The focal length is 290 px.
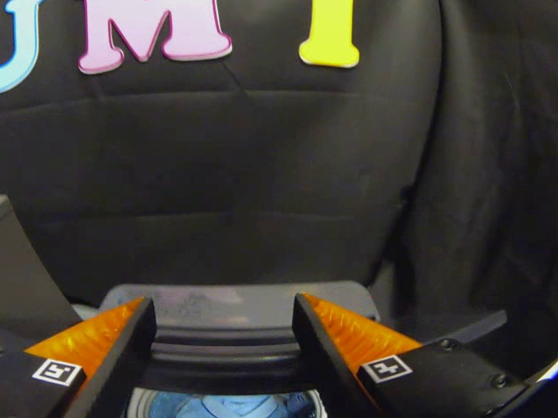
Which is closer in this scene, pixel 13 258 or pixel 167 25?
pixel 13 258

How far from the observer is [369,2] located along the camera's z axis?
510 millimetres

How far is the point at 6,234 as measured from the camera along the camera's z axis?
196 millimetres

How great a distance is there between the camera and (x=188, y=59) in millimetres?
511

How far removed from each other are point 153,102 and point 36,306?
51.6 cm

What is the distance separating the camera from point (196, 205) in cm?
69.3

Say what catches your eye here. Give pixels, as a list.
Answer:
- washing machine (220, 363)
- lid (184, 303)
- drum (137, 416)

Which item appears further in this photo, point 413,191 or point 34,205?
point 413,191

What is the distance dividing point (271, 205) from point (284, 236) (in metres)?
0.120

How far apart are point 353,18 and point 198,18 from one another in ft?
1.207

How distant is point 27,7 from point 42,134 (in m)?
0.412

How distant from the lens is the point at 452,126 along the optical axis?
25.60 inches

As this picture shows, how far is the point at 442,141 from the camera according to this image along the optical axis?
69.1cm

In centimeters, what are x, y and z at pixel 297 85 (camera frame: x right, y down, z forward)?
(5.2, -31.5, 59.4)

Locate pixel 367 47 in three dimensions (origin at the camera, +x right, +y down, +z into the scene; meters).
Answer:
(0.239, -0.435, 0.575)

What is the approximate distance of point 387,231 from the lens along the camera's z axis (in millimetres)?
881

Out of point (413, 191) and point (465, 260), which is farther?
point (413, 191)

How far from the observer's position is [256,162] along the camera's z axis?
66.7 centimetres
